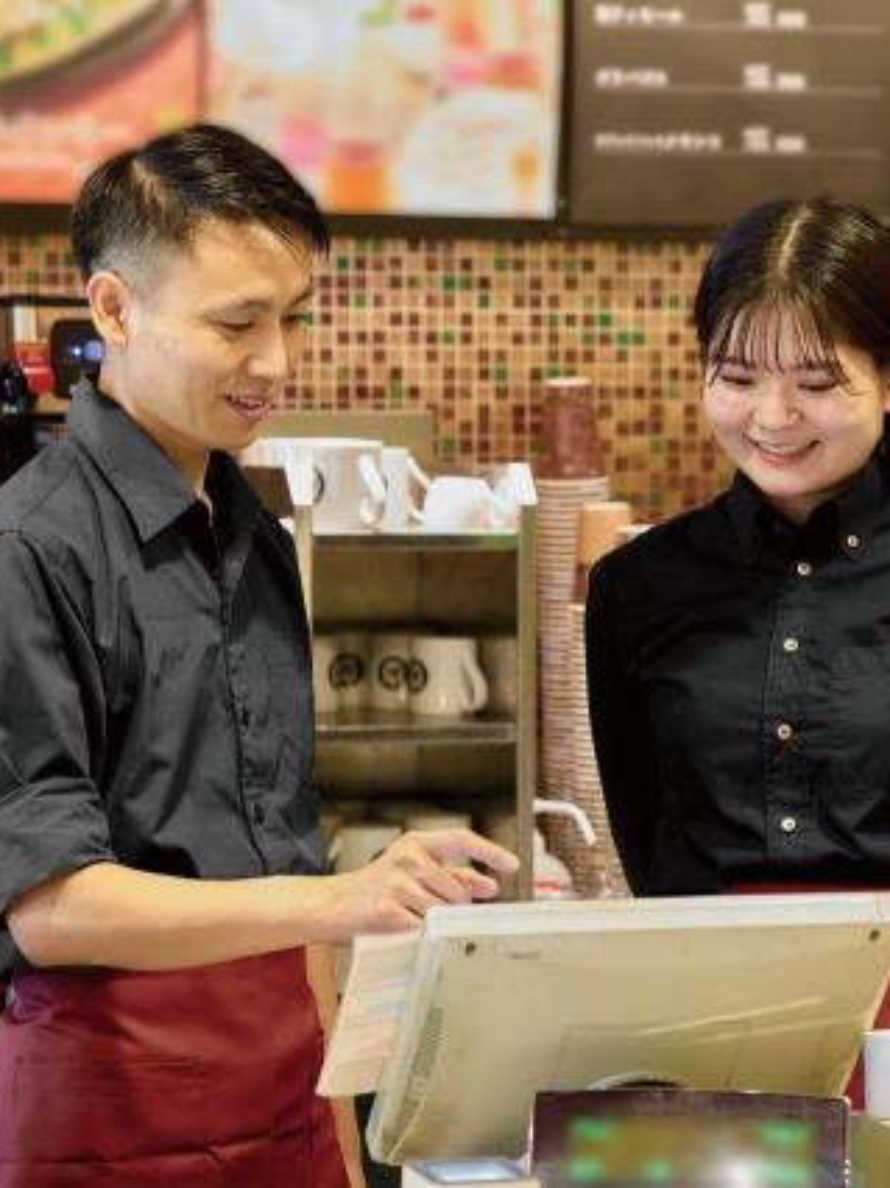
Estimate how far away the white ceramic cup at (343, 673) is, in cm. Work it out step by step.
Edge pixels: (340, 632), (340, 713)
Physical size ≈ 12.2 cm
Size in the image = 713 - 632 = 81 px
Focal length ≈ 2820 px
Distance = focal length * physical size / size in the image = 2820 * 12.2 / 81 = 424.7 cm
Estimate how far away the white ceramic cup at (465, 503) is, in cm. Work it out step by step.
Edge pixels: (417, 513), (512, 512)
Physical size ≈ 13.8 cm
Size in the image = sqrt((512 - 417)^2 + (513 - 512)^2) = 95 px
Distance = focal length * physical size / size in the image = 2820 * 13.8 / 95 = 409.6 cm
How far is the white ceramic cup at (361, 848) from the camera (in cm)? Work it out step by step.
Edge pixels: (329, 855), (402, 830)
Physical size ≈ 11.4 cm
Size in the image = sqrt((402 - 329)^2 + (855 - 830)^2) = 77 px
Distance = focal length * physical size / size in the image = 2820 * 11.4 / 77 = 417.5 cm
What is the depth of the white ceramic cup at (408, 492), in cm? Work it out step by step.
Edge pixels: (404, 447), (408, 528)
Physical size ≈ 11.7 cm
Size in the image = sqrt((408 - 404)^2 + (528 - 447)^2) = 81 px
Distance = focal length * physical size / size in the image = 2820 * 11.7 / 81 = 407.3 cm
